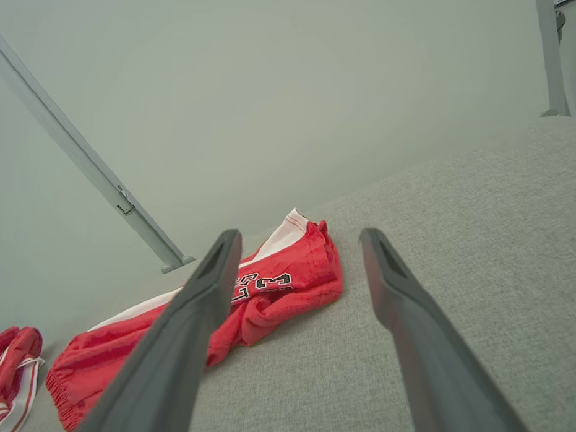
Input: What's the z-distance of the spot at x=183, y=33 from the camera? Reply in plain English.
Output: From the viewpoint of this photo, the spot at x=183, y=33 is 547 millimetres away.
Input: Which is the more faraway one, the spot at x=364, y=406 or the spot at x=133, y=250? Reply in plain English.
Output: In terms of distance to the camera, between the spot at x=364, y=406 and the spot at x=133, y=250 the larger belongs to the spot at x=133, y=250.
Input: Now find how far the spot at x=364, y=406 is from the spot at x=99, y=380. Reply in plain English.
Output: The spot at x=99, y=380 and the spot at x=364, y=406 are 214 millimetres apart.
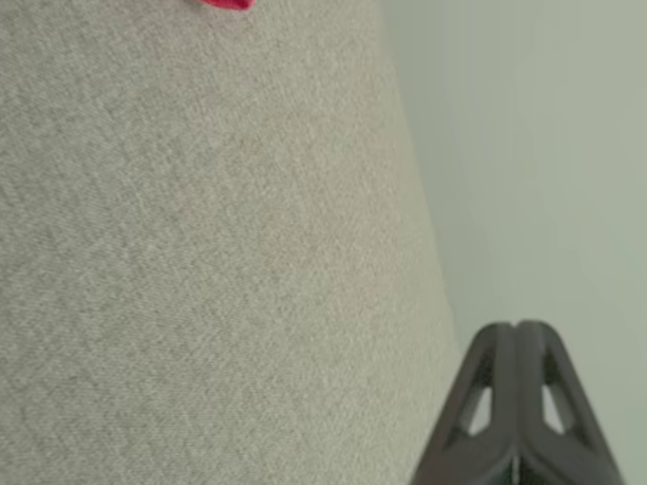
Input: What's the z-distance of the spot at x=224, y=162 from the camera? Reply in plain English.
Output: From the viewpoint of this photo, the spot at x=224, y=162 is 223 millimetres away.
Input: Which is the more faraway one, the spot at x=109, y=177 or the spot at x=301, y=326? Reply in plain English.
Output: In terms of distance to the camera, between the spot at x=109, y=177 and the spot at x=301, y=326 the larger belongs to the spot at x=301, y=326.
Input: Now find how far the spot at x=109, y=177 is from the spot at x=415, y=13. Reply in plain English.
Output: The spot at x=415, y=13 and the spot at x=109, y=177 are 555 millimetres apart.
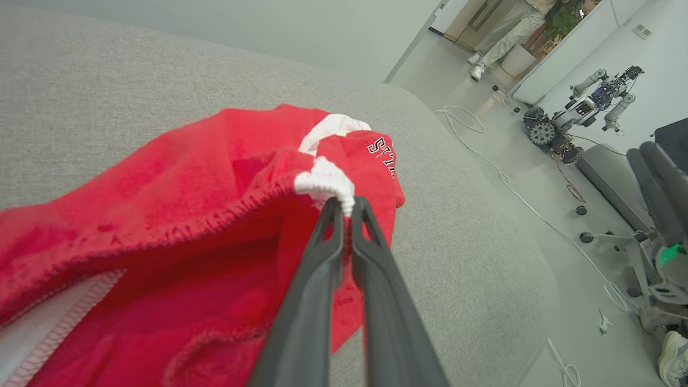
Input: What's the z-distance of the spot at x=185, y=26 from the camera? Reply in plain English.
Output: From the viewpoint of this photo, the spot at x=185, y=26 is 497 millimetres away.
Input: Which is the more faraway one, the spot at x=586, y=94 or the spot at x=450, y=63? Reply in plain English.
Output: In terms of distance to the camera, between the spot at x=586, y=94 and the spot at x=450, y=63 the larger belongs to the spot at x=450, y=63.
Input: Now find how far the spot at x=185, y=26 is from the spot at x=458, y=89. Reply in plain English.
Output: The spot at x=458, y=89 and the spot at x=185, y=26 are 2224 millimetres apart.
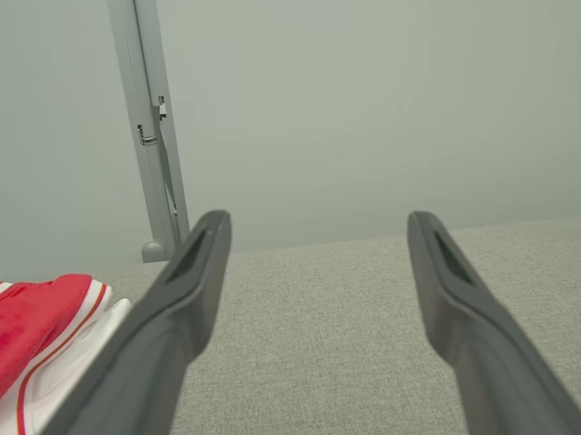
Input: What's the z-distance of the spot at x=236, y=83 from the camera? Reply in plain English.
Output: From the viewpoint of this photo, the spot at x=236, y=83 is 663 millimetres away.
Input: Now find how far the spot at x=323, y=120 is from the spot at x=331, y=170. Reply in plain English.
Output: The spot at x=331, y=170 and the spot at x=323, y=120 are 85 millimetres apart.
